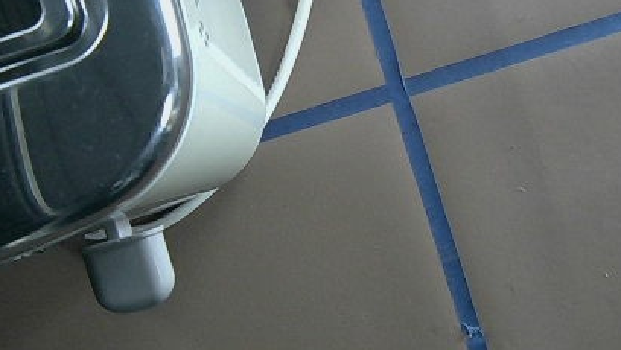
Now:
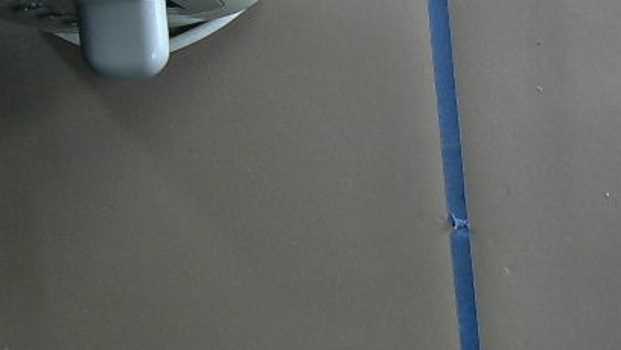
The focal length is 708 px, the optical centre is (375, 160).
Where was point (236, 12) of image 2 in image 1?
[227, 181]
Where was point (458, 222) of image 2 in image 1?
[472, 330]
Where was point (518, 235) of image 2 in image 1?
[530, 330]
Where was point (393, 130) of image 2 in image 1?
[392, 255]
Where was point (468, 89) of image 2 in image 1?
[454, 202]
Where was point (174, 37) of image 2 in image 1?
[170, 212]
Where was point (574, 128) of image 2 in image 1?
[562, 219]
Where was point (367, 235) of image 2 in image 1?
out of view
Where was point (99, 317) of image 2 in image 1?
out of view
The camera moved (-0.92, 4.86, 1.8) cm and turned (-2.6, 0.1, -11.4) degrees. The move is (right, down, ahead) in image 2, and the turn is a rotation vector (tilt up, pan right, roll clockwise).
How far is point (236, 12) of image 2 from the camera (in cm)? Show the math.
Match in image 1: (227, 181)
Lens distortion: small
Corrected for the turn = (227, 181) rotated by (2.6, -0.1, 11.4) degrees = (228, 119)
Shift in y = 119 − 12 = 107 px
Pixels from centre = 119 − 160 = -41 px
Depth = (focal length × move down − pixels from centre × move ahead) / shift = (708 × 4.86 − (-41) × 1.8) / 107 = (3440.88 − (-73.8)) / 107 = 3514.68 / 107 = 32.8 cm
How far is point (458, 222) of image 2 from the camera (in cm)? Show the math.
Match in image 1: (472, 330)
Lens distortion: small
Corrected for the turn = (472, 330) rotated by (2.6, -0.1, 11.4) degrees = (438, 312)
Shift in y = 312 − 222 = 90 px
Pixels from centre = 312 − 160 = 152 px
Depth = (focal length × move down − pixels from centre × move ahead) / shift = (708 × 4.86 − 152 × 1.8) / 90 = (3440.88 − 273.6) / 90 = 3167.28 / 90 = 35.2 cm
